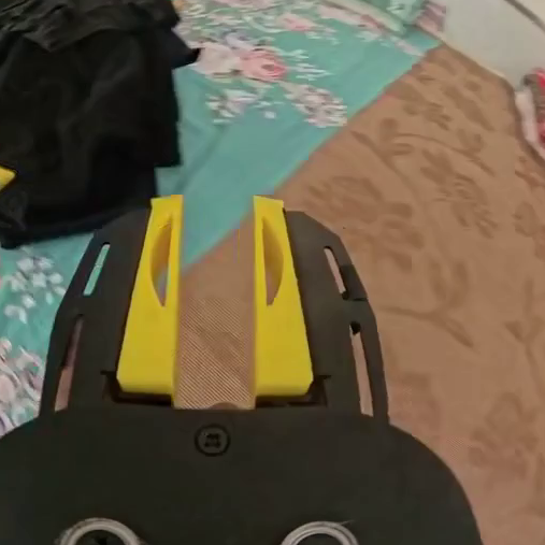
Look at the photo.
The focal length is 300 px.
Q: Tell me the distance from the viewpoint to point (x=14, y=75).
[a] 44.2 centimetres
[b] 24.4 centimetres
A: b
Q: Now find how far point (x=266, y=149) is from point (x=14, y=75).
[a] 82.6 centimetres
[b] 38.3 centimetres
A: b
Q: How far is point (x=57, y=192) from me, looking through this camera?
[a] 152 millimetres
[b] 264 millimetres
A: b
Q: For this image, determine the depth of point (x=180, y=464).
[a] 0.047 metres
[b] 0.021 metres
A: a
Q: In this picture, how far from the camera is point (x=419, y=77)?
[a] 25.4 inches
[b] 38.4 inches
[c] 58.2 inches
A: a
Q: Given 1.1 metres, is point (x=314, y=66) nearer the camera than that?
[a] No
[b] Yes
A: b
